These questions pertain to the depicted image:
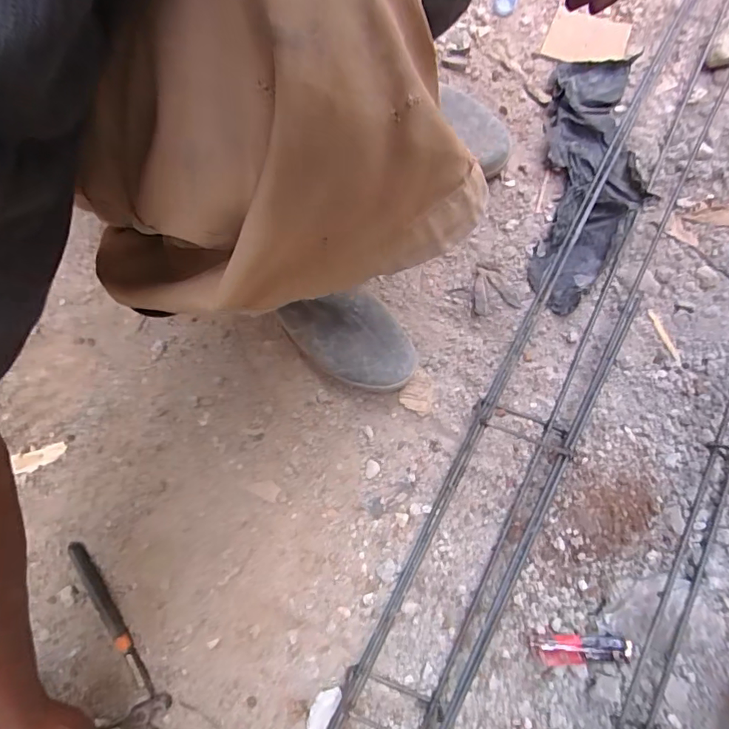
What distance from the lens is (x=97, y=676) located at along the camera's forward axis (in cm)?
52.1

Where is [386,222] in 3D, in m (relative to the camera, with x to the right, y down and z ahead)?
(0.010, -0.066, 0.219)

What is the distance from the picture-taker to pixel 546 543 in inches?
22.08

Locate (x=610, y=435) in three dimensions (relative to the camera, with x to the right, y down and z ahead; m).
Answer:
(0.299, 0.087, 0.575)

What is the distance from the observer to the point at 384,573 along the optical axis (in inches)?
21.68

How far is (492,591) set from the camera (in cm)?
56.0

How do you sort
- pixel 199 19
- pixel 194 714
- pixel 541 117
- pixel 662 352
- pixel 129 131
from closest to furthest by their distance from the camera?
pixel 199 19
pixel 129 131
pixel 194 714
pixel 662 352
pixel 541 117

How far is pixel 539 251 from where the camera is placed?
608mm

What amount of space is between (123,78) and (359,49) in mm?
82

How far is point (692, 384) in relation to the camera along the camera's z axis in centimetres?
57.6

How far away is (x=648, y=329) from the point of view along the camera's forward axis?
1.952 ft

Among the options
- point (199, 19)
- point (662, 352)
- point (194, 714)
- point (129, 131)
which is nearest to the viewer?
point (199, 19)

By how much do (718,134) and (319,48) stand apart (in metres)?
0.733

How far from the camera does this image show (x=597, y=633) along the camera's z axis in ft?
1.750

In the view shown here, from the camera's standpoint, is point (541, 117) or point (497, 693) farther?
point (541, 117)

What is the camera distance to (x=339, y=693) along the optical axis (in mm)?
529

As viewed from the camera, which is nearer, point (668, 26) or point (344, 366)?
point (344, 366)

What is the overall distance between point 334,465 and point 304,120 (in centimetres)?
46.8

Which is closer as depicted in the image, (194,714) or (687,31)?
(194,714)

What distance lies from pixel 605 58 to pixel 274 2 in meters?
0.692

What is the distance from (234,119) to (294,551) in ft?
1.646

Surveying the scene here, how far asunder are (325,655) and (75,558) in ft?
0.998

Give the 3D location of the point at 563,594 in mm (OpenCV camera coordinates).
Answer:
(232, 269, 551)
